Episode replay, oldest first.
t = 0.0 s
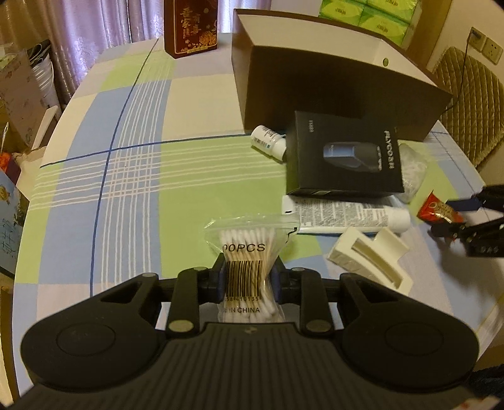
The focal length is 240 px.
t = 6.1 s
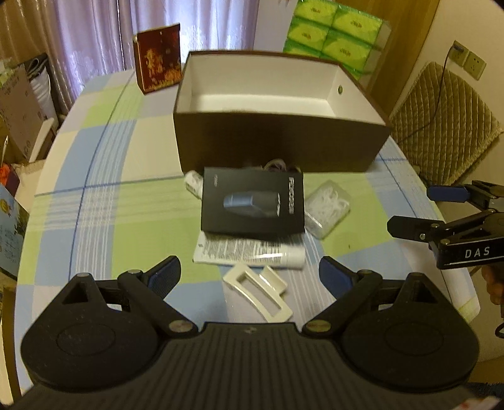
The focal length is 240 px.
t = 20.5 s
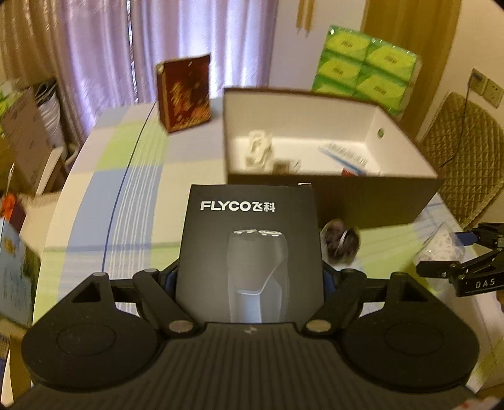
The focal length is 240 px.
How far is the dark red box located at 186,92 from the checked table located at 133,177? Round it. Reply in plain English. A string stretched from the dark red box located at 186,92 to the checked table located at 133,177 would measure 8 in.
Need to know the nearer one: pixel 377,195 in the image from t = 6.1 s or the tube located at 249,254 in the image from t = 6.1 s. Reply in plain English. Looking at pixel 377,195 in the image from t = 6.1 s and the tube located at 249,254 in the image from t = 6.1 s, the camera sits closer to the tube located at 249,254 in the image from t = 6.1 s.
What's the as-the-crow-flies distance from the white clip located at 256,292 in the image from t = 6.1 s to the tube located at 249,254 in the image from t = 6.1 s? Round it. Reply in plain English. Taking depth into account, the white clip located at 256,292 in the image from t = 6.1 s and the tube located at 249,254 in the image from t = 6.1 s are 2 in apart.
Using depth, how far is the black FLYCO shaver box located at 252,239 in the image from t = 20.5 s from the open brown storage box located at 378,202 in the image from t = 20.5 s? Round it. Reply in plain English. The 3D distance between the black FLYCO shaver box located at 252,239 in the image from t = 20.5 s and the open brown storage box located at 378,202 in the image from t = 20.5 s comes to 10 in.
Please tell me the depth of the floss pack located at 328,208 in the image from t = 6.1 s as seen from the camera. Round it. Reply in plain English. The floss pack located at 328,208 in the image from t = 6.1 s sits 13 in from the camera.
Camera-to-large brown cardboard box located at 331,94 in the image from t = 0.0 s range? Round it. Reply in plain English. The large brown cardboard box located at 331,94 in the image from t = 0.0 s appears at a camera distance of 10 in.
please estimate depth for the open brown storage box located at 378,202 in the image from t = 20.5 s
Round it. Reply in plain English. The distance between the camera and the open brown storage box located at 378,202 in the image from t = 20.5 s comes out to 12 in.
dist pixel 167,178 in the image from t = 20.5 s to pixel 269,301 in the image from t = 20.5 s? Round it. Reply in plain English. The estimated distance from pixel 269,301 in the image from t = 20.5 s to pixel 167,178 in the image from t = 20.5 s is 14 in.
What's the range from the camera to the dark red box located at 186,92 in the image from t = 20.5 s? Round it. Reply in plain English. The scene depth at the dark red box located at 186,92 in the image from t = 20.5 s is 17 in.
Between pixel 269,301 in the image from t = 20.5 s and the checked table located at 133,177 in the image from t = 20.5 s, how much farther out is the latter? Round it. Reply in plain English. The checked table located at 133,177 in the image from t = 20.5 s is farther from the camera than pixel 269,301 in the image from t = 20.5 s by 11 in.
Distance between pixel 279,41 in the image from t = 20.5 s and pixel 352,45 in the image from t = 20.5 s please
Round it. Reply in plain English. distance from pixel 279,41 in the image from t = 20.5 s to pixel 352,45 in the image from t = 20.5 s is roughly 31 in
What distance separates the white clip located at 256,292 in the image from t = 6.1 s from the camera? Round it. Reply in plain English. From the lens, the white clip located at 256,292 in the image from t = 6.1 s is about 10 in away.
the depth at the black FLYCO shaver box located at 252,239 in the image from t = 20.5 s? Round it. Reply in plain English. The estimated depth of the black FLYCO shaver box located at 252,239 in the image from t = 20.5 s from the camera is 5 in.
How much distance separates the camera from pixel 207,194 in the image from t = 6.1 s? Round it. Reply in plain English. The scene depth at pixel 207,194 in the image from t = 6.1 s is 11 in.
